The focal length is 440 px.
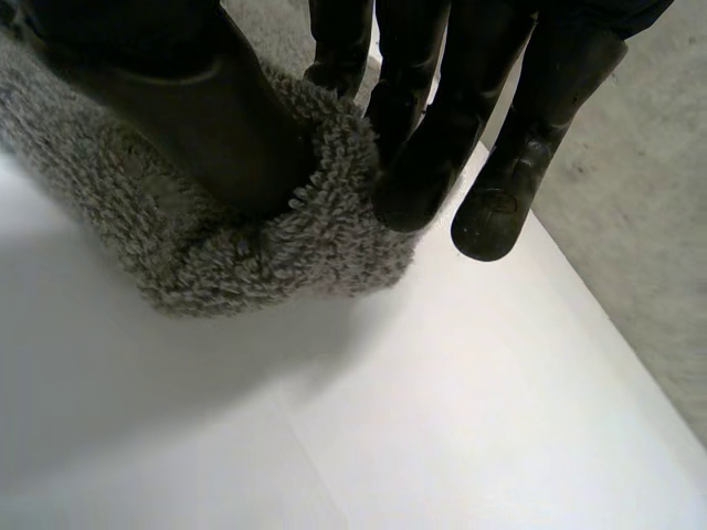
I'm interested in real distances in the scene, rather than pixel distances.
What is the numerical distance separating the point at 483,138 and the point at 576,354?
0.321m

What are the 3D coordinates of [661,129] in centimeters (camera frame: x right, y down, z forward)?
(36.4, -15.4, 50.4)

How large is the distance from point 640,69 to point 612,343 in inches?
12.83

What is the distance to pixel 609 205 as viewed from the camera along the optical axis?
0.545 metres

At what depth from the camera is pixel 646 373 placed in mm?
541

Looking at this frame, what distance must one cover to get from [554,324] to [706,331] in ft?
0.767

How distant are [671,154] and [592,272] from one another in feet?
0.538

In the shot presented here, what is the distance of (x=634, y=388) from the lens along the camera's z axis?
1.605 feet

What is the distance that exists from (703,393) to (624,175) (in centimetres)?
28.3

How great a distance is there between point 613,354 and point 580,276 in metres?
0.117

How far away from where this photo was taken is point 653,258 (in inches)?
20.85

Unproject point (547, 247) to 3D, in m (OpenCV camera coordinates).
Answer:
(0.247, -0.017, 0.542)

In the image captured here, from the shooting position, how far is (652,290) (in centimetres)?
53.6

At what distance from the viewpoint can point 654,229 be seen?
524 millimetres

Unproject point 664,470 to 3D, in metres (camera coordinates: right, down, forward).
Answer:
(0.311, 0.207, 0.426)

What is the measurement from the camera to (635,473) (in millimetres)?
389

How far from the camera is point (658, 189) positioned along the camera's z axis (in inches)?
20.28

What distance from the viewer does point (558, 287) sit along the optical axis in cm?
49.4
